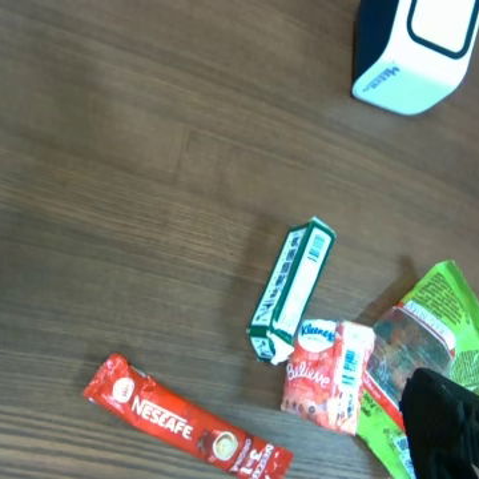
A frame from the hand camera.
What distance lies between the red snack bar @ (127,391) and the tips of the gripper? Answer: 19.4 cm
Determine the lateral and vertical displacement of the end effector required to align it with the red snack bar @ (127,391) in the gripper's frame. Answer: 4.0 cm to the left; 13.5 cm down
